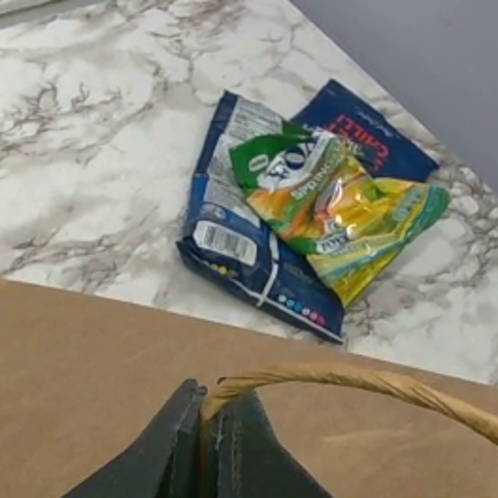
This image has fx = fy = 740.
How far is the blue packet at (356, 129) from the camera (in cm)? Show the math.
Physical span: about 12.5 cm
Opposite edges: (314, 100), (425, 178)
Span in pixels = sqrt((425 - 314)^2 + (178 - 100)^2) = 136 px
Depth = focal length * physical span / span in pixels = 740 * 12.5 / 136 = 68.0 cm
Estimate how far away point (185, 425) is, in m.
0.12
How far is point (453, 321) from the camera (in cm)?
61.6
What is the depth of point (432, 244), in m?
0.66
